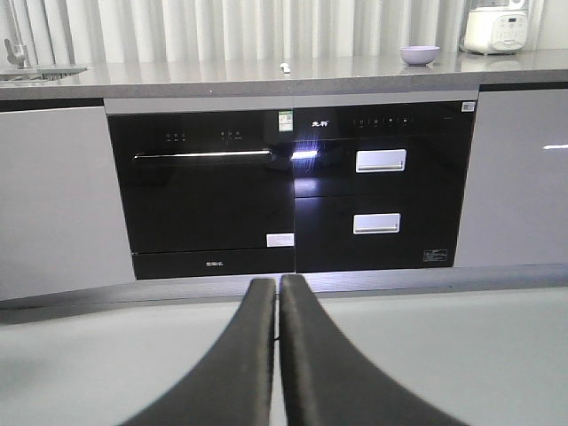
Find out if the bowl at column 419, row 55 is farther than 0.7 m from the camera
True or false? true
What's the range from the camera to the table at column 178, row 85, in metres? Round it. The distance between the camera and the table at column 178, row 85 comes out to 1.3 m.
Work out how far the rice cooker at column 497, row 31 is from the camera's viewpoint. I need it in metres. Round it. The rice cooker at column 497, row 31 is at a depth of 1.6 m.
